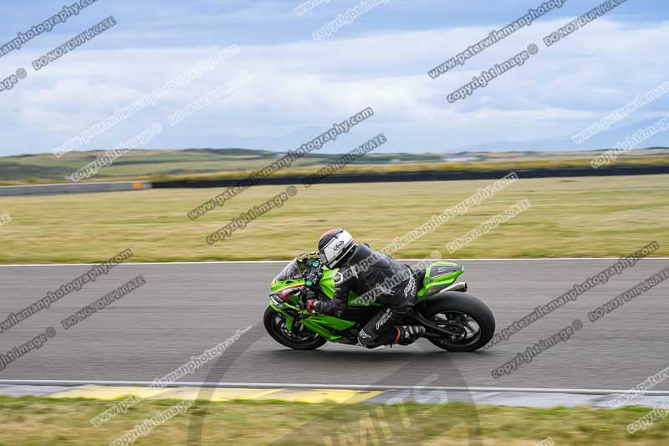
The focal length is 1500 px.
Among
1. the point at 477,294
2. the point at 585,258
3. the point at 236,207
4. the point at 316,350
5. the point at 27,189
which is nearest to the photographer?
the point at 316,350

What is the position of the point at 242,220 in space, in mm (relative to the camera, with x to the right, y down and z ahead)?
(-2905, -80, 47437)

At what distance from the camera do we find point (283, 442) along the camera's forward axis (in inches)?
424

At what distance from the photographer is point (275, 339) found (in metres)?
17.2

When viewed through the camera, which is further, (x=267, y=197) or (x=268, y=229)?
(x=267, y=197)

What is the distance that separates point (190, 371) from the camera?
1576 cm

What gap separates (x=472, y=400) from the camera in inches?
507

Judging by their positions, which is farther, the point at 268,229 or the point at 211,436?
the point at 268,229

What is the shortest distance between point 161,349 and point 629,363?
5559mm

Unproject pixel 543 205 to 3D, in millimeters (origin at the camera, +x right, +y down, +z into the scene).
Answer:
(6883, -577, 49125)

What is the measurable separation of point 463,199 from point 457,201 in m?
1.52

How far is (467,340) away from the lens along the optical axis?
629 inches

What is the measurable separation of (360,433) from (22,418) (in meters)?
3.11

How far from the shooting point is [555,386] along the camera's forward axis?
13.7m

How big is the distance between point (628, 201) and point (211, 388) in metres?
36.4

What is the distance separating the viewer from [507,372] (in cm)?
1463

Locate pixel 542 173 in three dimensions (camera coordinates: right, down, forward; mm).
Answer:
(10154, -2411, 73062)

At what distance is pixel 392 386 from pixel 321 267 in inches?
110

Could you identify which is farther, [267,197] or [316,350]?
[267,197]

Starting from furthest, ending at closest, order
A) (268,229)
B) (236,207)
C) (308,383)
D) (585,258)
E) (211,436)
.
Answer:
1. (236,207)
2. (268,229)
3. (585,258)
4. (308,383)
5. (211,436)

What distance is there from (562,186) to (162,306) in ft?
143

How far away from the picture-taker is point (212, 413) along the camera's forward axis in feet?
40.4

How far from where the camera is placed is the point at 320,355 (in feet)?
54.6
